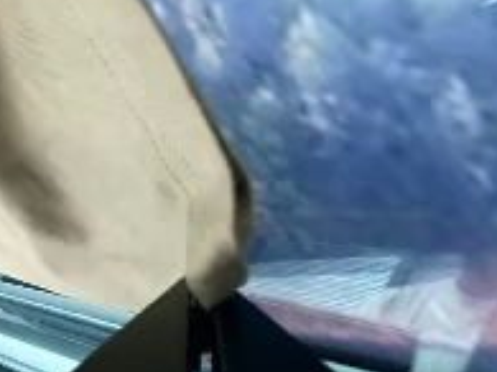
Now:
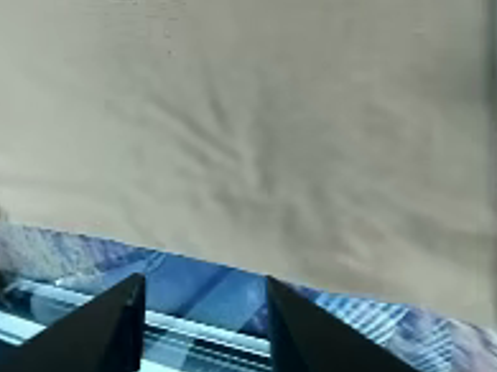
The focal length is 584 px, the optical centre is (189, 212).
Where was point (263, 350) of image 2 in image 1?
[104, 320]
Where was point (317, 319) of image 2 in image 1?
on the gripper
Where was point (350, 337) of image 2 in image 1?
on the gripper
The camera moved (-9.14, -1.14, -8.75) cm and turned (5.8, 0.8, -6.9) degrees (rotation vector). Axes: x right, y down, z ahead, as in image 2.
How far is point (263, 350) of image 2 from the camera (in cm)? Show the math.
Same point in image 1: (104, 320)
Lens distortion: small
Corrected for the turn = (104, 320) rotated by (-5.8, -0.8, 6.9) degrees = (77, 371)
Disparity in x = 77 - 263 = -186 px
Pixels from centre = 77 - 189 = -112 px
Depth = (focal length * move right - pixels from centre * move ahead) / disparity = (584 * (-9.14) - (-112) * (-8.75)) / (-186) = (-5337.76 - 980) / (-186) = -6317.76 / (-186) = 34.0 cm
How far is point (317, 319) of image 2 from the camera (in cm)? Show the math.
Same point in image 1: it moves with the camera, so can't triangulate
Estimated depth: about 13.2 cm
